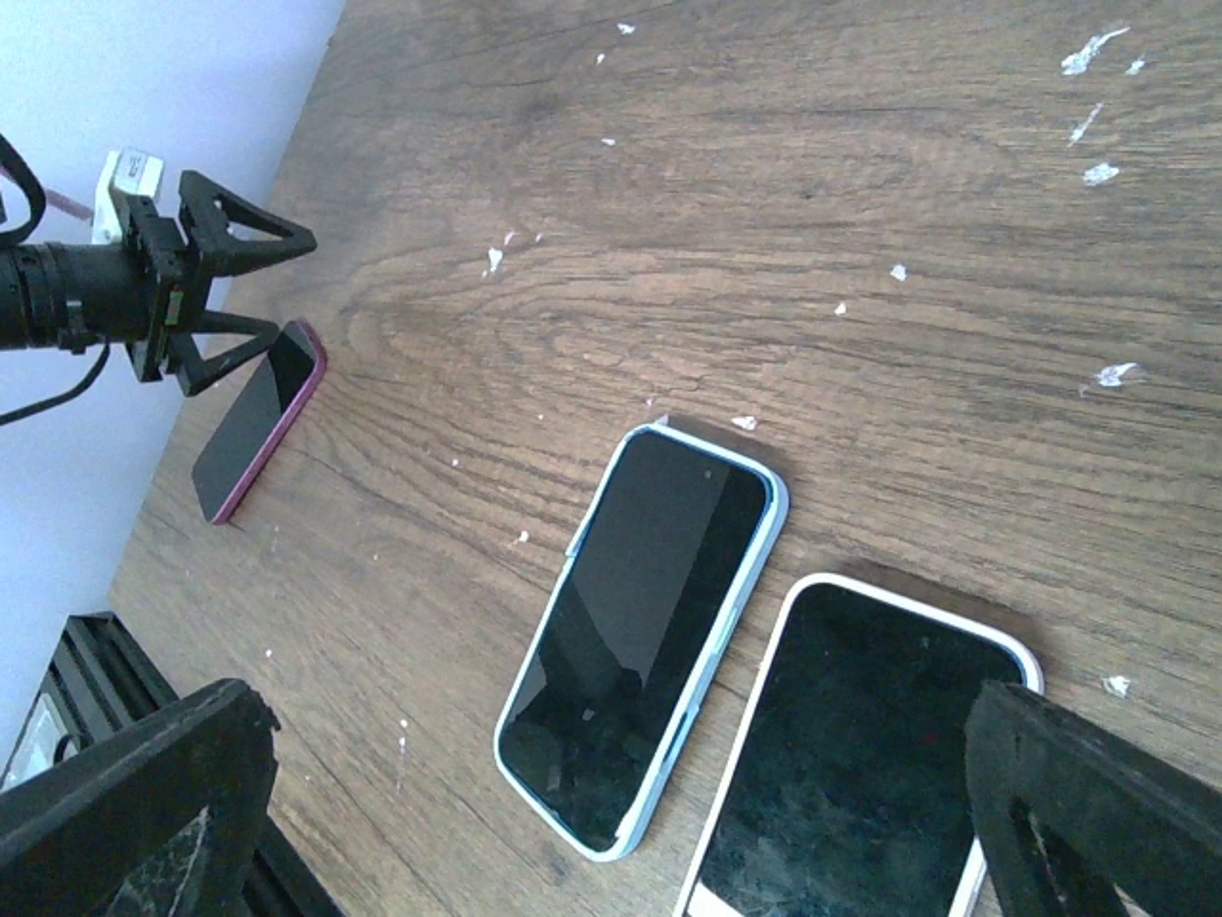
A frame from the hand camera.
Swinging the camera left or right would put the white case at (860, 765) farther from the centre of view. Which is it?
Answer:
Left.
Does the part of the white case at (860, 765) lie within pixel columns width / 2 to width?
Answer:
Yes.
